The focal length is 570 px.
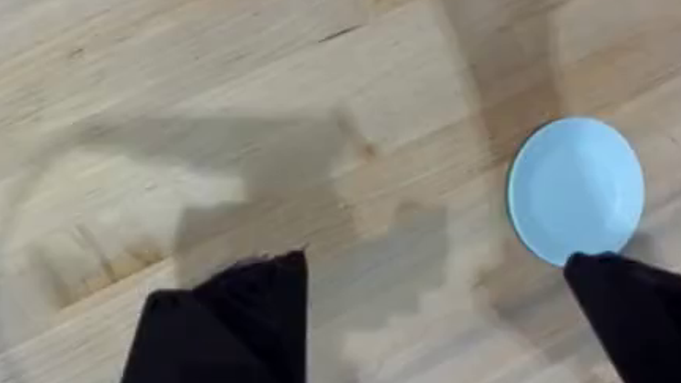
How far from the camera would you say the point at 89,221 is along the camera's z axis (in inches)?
14.49

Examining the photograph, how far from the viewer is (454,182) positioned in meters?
0.432

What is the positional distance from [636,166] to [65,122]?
419 millimetres

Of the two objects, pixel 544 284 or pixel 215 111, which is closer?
pixel 215 111

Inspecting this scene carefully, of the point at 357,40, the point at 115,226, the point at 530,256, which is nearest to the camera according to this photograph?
the point at 115,226

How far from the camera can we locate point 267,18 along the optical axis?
40.0cm

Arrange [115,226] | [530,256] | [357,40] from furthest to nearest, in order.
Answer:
[530,256] → [357,40] → [115,226]

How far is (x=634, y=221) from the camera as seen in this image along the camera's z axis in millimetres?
460

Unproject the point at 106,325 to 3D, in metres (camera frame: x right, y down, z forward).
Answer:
(-0.156, 0.089, 0.369)

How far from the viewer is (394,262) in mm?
420

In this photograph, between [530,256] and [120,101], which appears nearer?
[120,101]

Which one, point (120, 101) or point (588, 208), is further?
point (588, 208)

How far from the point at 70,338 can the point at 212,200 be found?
0.424ft

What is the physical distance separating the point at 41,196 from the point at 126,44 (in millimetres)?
113

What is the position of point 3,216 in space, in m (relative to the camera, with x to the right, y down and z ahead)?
(-0.215, 0.016, 0.355)

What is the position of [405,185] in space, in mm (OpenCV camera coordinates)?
(47, -4, 423)

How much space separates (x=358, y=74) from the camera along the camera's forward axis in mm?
416

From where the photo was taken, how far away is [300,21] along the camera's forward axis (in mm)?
406

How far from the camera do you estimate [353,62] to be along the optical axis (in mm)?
415

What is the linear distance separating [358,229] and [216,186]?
0.105m

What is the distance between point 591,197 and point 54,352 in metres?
0.403

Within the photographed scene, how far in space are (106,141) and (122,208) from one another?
0.046 meters

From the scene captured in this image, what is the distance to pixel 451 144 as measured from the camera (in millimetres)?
432
